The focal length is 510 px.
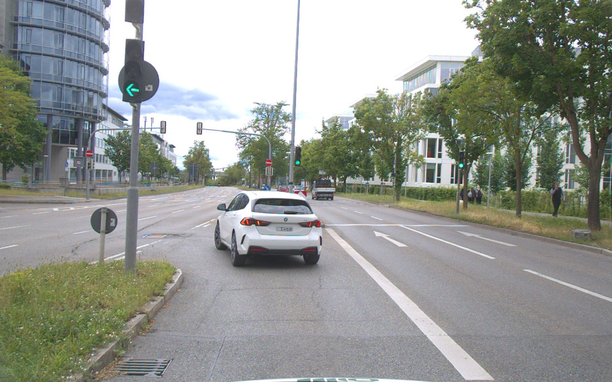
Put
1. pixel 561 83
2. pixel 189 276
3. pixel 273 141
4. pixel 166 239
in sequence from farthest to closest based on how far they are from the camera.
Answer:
pixel 273 141
pixel 561 83
pixel 166 239
pixel 189 276

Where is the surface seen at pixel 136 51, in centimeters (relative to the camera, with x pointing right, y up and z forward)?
(-247, 185, 730)

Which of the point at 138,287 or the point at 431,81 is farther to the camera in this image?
the point at 431,81

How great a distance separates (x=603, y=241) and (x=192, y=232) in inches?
495

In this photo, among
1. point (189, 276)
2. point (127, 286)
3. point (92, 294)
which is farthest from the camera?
point (189, 276)

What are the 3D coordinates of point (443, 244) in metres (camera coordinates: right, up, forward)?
(3.83, -1.55, 14.85)

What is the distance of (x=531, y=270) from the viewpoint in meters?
10.1

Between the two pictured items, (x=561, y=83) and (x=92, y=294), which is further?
(x=561, y=83)

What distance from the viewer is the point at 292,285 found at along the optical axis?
340 inches

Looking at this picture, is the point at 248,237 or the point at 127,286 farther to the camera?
the point at 248,237

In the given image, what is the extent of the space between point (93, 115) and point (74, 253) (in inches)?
2758

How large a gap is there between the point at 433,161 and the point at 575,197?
4729cm

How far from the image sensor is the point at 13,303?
5.49 meters

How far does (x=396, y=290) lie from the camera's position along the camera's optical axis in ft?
26.4

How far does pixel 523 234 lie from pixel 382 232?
4.78 meters

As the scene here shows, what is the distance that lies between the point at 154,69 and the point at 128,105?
0.86m

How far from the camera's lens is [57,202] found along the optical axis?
3687 cm

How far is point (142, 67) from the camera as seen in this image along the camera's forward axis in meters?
7.32

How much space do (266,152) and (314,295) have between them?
42273 mm

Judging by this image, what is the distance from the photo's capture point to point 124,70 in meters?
7.60

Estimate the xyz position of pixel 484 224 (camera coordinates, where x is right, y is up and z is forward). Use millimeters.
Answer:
(7157, -1441, 21303)

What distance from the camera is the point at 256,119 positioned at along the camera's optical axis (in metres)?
64.1

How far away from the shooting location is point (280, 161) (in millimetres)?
50295
